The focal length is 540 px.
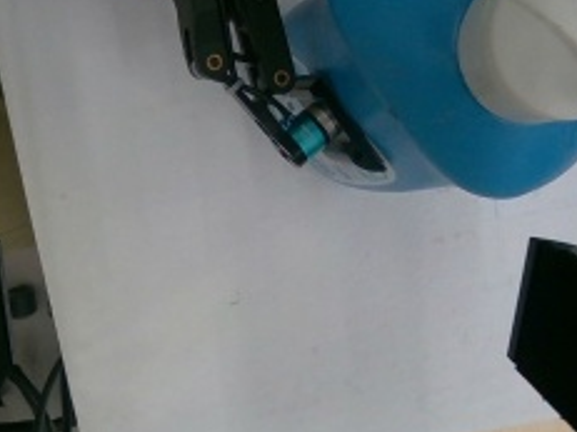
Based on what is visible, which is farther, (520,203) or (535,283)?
(520,203)

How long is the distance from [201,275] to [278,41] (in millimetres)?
152

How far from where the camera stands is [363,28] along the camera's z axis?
145 millimetres

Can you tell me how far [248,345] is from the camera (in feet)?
0.986

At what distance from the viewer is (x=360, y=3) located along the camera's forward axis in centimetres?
14.4

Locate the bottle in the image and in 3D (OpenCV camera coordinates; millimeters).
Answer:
[423, 78], at (32, -34, 142)

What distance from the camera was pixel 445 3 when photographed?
0.137 m

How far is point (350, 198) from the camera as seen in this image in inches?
11.96

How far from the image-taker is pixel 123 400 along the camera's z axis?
291mm

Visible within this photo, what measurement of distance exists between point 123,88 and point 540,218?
0.781 feet

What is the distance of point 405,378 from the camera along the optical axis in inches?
12.48

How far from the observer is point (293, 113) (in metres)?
0.199

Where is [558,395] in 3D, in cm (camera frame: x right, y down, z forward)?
(4.2, 2.8, 9.2)

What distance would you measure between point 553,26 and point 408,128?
0.043 metres

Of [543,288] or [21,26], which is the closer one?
[543,288]

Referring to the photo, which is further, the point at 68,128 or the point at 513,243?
the point at 513,243

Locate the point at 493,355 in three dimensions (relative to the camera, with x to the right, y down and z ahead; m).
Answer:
(0.113, 0.079, 0.324)

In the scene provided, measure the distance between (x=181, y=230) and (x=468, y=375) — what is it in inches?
7.13
